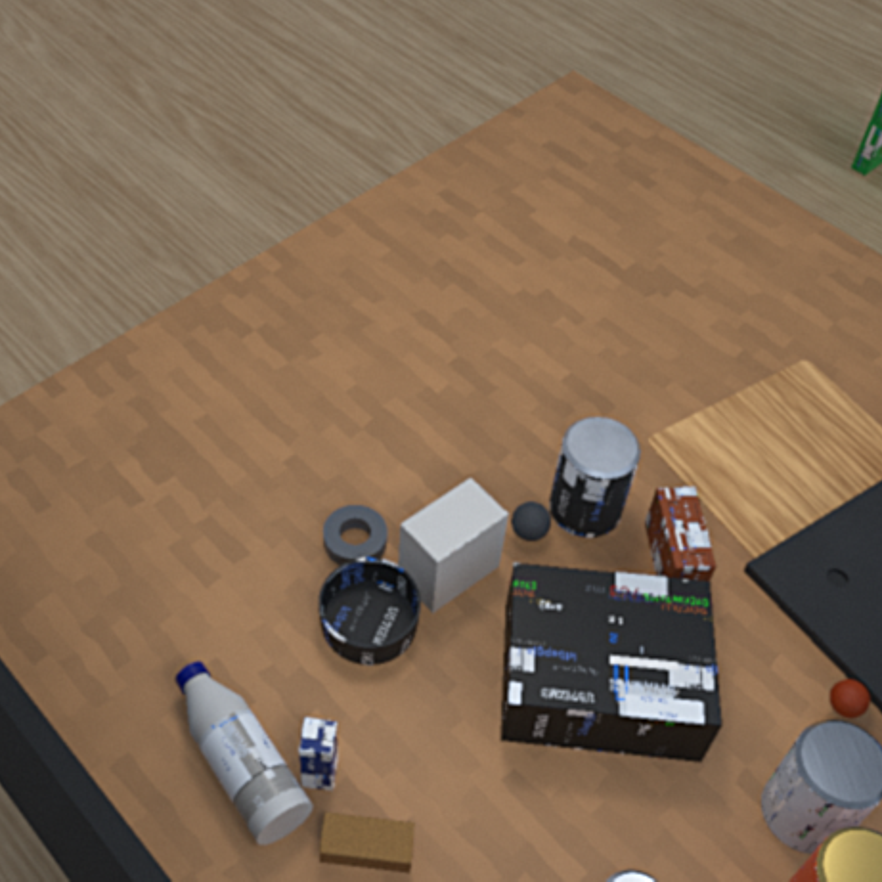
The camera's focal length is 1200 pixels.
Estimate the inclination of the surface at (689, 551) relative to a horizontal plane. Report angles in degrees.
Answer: 0
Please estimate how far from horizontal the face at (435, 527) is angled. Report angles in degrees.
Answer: 0
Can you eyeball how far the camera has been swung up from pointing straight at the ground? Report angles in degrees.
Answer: 38
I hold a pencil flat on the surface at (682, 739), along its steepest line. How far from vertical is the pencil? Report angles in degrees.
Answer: 0
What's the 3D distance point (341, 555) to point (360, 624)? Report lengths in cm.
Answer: 7
